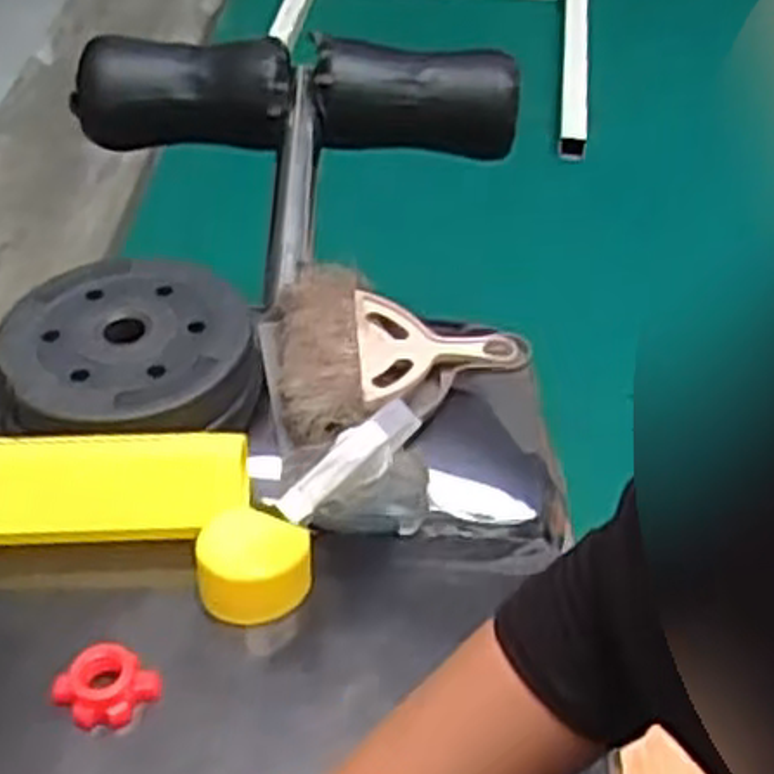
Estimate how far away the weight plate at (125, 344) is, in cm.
81.5
